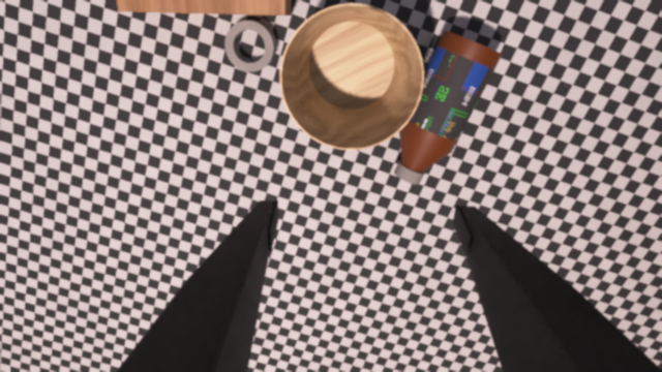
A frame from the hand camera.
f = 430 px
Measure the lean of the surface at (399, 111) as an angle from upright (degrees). 6°.
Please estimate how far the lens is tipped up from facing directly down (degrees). 22°.
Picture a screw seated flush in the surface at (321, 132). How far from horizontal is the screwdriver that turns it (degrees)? 5°.
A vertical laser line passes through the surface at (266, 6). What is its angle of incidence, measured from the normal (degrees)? 0°.
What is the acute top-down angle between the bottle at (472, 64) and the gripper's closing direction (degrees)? 70°.
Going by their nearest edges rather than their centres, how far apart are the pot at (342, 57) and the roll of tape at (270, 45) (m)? 0.031 m.
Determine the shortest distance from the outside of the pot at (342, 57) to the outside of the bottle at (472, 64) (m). 0.017 m.
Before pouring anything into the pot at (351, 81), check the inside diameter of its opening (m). 0.115 m.
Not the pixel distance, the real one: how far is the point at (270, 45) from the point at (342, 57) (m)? 0.074 m.
